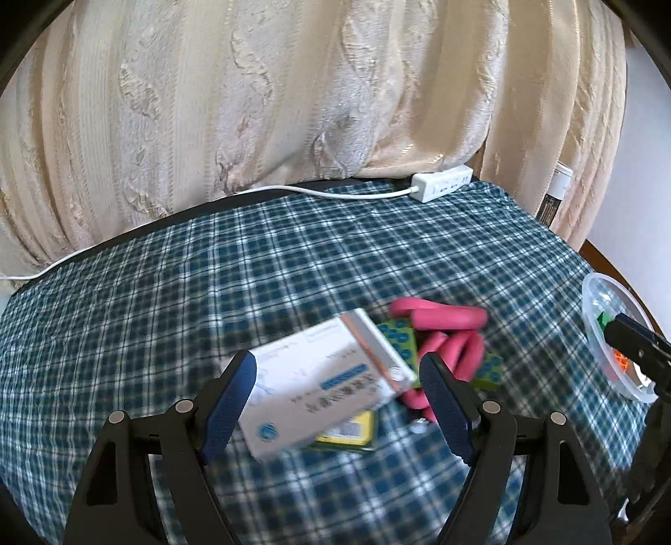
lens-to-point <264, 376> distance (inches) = 5.3
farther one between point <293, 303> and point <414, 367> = point <293, 303>
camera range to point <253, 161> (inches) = 14.1
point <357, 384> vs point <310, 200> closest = point <357, 384>
